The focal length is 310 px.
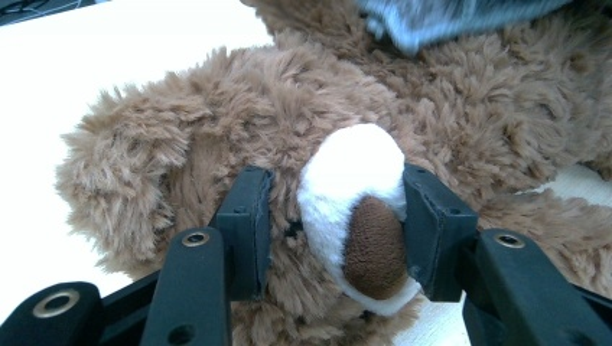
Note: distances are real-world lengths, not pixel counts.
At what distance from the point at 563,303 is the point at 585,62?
0.403 feet

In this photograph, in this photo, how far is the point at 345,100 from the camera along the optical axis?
95 mm

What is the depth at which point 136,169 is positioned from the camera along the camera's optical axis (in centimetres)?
8.2

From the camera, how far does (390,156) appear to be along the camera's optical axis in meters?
0.08

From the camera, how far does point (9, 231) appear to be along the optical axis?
17.9cm

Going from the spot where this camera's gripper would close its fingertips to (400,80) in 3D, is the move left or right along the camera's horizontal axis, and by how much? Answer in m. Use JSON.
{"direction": "right", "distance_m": 0.024}

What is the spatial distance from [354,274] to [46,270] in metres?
0.18

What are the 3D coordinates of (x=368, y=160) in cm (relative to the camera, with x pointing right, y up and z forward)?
(1.6, 0.3, 8.0)

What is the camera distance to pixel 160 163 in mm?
84

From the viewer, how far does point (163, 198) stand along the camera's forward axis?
86mm

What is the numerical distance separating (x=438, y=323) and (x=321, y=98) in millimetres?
131

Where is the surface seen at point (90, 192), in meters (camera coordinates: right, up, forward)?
(-0.055, -0.005, 0.079)

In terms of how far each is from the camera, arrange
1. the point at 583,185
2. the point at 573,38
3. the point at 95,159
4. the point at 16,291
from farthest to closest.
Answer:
the point at 583,185 → the point at 16,291 → the point at 573,38 → the point at 95,159

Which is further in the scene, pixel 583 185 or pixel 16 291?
pixel 583 185

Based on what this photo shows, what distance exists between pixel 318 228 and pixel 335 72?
0.05 m

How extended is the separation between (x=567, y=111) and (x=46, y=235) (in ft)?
0.87

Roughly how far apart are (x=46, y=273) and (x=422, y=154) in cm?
19.6

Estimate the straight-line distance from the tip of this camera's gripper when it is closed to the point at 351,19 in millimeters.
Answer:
65

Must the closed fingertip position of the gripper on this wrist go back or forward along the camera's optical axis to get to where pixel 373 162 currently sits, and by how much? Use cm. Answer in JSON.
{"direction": "back", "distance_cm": 3.3}

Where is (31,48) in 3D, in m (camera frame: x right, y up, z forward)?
(-0.254, 0.116, 0.288)

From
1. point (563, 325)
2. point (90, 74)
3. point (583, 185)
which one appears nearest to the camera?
point (563, 325)

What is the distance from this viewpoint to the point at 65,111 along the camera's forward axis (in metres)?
0.24

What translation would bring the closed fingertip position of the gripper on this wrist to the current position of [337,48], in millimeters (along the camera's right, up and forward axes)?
(2, 53, 1)

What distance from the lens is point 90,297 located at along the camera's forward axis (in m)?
0.05

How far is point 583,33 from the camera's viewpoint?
121 mm

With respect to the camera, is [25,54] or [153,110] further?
[25,54]

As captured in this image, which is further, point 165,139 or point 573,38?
point 573,38
